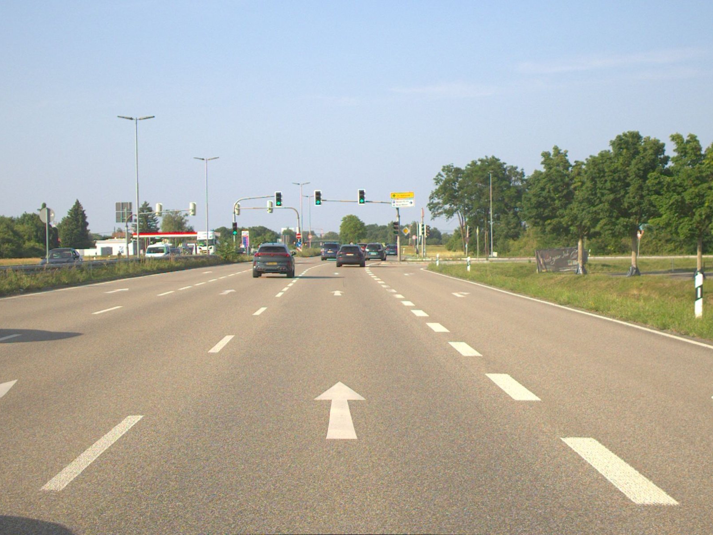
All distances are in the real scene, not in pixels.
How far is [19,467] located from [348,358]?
992 cm

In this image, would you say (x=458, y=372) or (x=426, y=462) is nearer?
(x=426, y=462)

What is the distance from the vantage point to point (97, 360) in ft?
63.0

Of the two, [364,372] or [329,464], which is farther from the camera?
[364,372]

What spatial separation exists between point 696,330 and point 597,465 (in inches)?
636

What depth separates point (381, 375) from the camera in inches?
692

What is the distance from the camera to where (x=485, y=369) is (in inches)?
723

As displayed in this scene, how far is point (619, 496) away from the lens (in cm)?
927

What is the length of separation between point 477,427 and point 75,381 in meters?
5.59

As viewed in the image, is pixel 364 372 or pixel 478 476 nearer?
pixel 478 476

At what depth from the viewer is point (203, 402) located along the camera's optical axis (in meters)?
14.4

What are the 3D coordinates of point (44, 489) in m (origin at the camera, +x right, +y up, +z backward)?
(-1.91, -1.35, -9.34)

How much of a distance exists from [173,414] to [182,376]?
3837 mm

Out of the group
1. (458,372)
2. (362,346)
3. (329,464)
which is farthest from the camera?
(362,346)

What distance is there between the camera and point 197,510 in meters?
8.62

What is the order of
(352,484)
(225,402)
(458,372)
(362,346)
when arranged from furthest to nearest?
1. (362,346)
2. (458,372)
3. (225,402)
4. (352,484)

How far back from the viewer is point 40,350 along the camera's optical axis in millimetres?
21159

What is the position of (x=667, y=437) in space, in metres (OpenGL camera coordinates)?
(2.46, -1.34, -12.12)

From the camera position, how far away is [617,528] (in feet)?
27.2

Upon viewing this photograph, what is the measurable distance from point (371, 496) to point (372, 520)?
88 centimetres

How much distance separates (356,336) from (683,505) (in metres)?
16.1

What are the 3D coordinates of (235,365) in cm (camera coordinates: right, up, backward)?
(-149, -120, -1888)

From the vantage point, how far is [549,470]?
10212 millimetres
